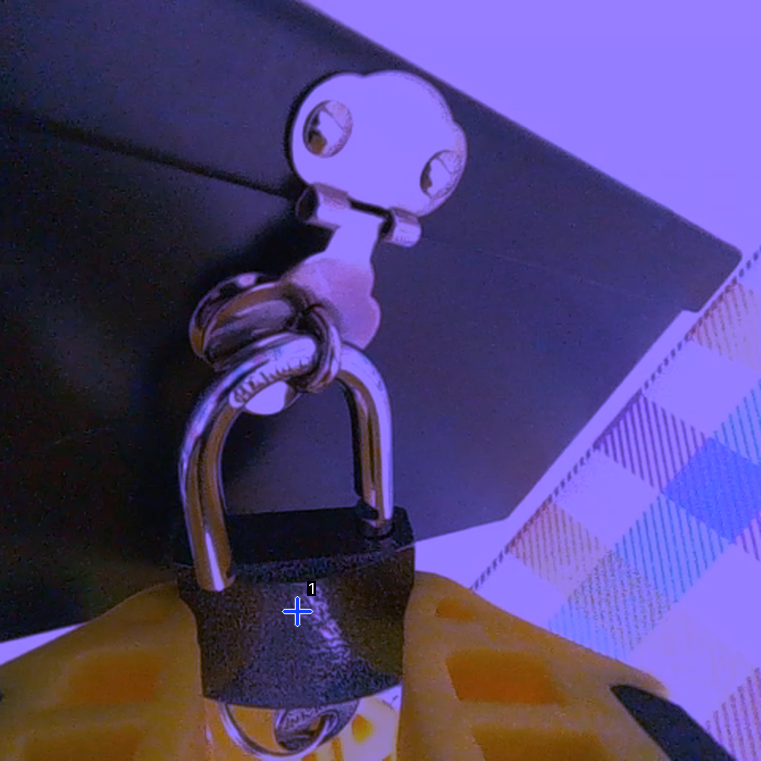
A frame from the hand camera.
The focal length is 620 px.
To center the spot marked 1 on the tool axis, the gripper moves 1mm left and 18mm up.
